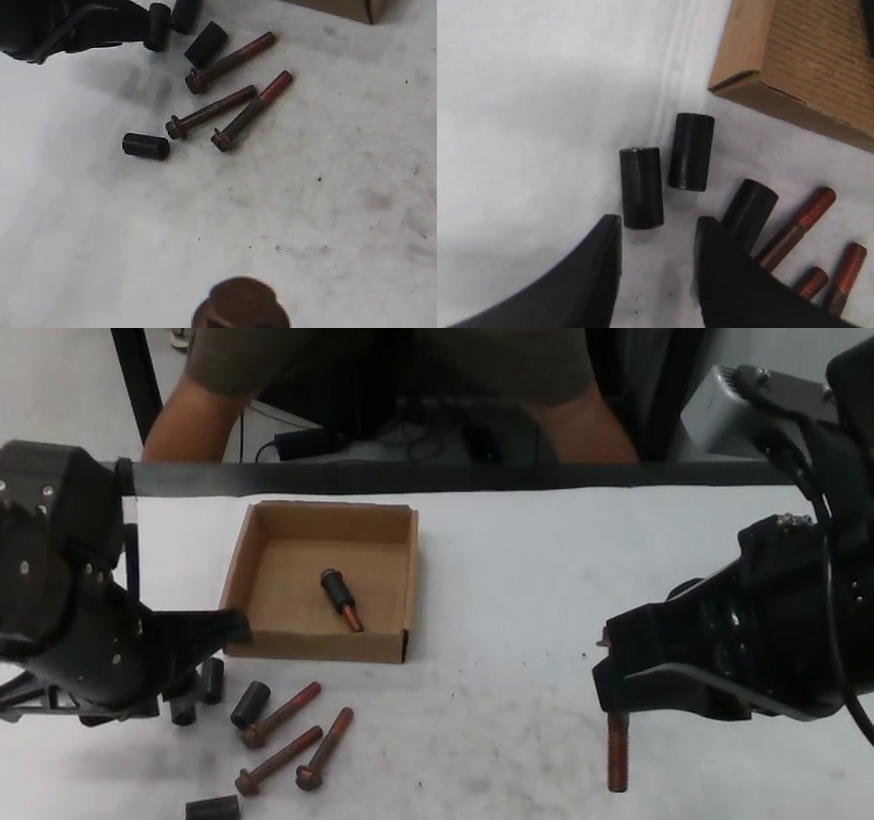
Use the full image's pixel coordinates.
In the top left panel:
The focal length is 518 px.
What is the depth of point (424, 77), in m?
0.339
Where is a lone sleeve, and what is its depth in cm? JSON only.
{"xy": [145, 147], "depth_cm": 39.9}
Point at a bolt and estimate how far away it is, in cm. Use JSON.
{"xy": [241, 321], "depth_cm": 10.1}
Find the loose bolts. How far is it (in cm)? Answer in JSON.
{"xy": [219, 111], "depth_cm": 39.1}
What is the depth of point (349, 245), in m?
0.338
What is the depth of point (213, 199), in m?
0.384
